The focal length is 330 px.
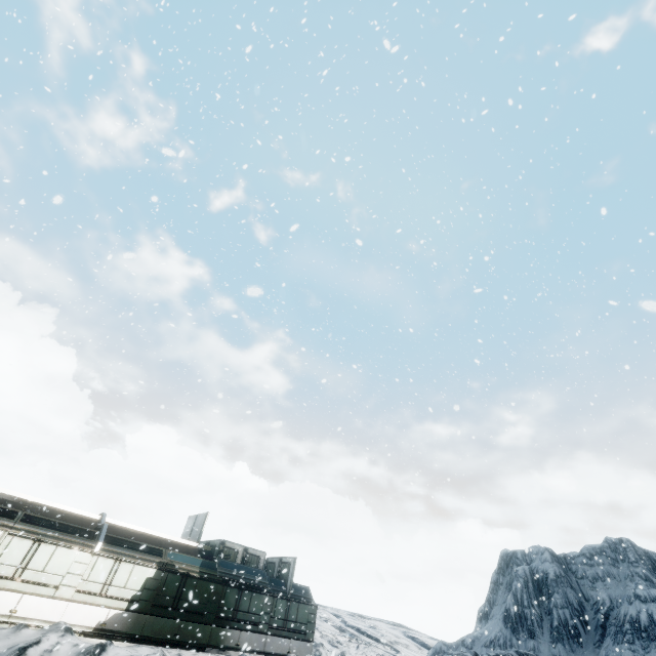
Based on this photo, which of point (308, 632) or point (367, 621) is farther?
point (367, 621)

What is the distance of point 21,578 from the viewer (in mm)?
13938

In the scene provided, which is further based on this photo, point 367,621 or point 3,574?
point 367,621

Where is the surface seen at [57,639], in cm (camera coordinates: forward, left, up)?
(1191, 980, -1129)

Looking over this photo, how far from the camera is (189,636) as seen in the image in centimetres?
1678

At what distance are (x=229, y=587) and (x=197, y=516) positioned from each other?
863 centimetres

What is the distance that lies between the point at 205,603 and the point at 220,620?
1.33m

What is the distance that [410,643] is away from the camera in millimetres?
40969

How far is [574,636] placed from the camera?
76.9 ft

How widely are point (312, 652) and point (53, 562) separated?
17.8 metres

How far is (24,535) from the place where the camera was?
14.5 m

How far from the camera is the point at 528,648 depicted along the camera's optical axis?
24.2 m

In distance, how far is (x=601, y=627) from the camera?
23.2 meters

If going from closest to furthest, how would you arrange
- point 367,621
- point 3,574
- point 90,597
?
point 3,574
point 90,597
point 367,621

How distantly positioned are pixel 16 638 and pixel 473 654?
17.9m

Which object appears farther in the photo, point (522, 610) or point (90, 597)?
point (522, 610)

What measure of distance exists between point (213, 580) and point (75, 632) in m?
6.31

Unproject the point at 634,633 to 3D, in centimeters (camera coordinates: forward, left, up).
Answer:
(2016, -1886, -1880)

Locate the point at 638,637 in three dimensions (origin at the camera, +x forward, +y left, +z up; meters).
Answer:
(19.98, -18.89, -18.83)

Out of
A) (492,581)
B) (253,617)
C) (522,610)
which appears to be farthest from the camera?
(492,581)

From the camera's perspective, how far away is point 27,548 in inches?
567

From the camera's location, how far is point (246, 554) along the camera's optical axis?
2217 cm

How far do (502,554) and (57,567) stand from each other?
37.8m
